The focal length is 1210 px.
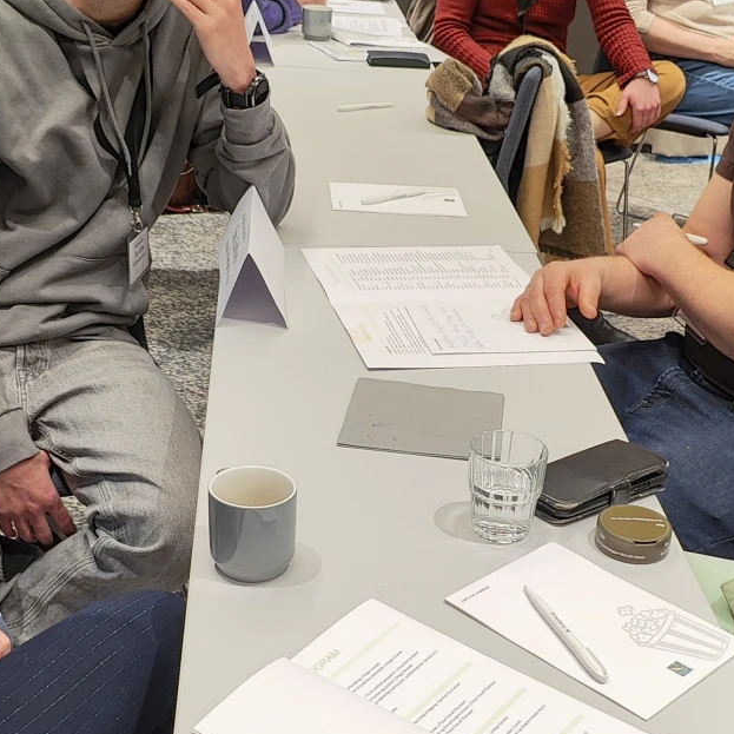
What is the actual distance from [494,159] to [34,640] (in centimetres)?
198

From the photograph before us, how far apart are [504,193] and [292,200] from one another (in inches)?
16.5

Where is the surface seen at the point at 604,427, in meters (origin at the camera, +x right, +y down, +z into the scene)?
(0.29, 0.07, 1.48)

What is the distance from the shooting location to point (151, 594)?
51.4 inches

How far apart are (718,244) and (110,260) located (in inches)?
41.4

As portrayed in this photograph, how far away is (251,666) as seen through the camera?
105 centimetres

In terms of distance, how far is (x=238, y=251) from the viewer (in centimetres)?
176

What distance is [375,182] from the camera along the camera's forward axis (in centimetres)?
236

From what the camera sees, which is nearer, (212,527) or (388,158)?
(212,527)

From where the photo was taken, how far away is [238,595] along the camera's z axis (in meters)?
1.14

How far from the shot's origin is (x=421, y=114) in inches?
113

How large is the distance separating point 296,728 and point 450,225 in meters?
1.32

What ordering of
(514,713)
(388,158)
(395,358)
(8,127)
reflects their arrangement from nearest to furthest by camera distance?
(514,713)
(395,358)
(8,127)
(388,158)

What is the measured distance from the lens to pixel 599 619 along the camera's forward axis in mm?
1135

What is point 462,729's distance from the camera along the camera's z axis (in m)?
0.99

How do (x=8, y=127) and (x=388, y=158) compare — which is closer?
(x=8, y=127)

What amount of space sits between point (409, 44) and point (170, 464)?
2.07m

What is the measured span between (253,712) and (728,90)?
3877 millimetres

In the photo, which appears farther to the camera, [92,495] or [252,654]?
[92,495]

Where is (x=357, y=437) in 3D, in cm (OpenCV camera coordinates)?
(-1, 8, 141)

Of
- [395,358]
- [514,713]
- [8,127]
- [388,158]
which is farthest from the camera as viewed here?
[388,158]

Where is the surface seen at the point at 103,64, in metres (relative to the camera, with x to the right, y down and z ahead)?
(-0.42, -0.48, 1.98)

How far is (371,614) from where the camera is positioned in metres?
1.12
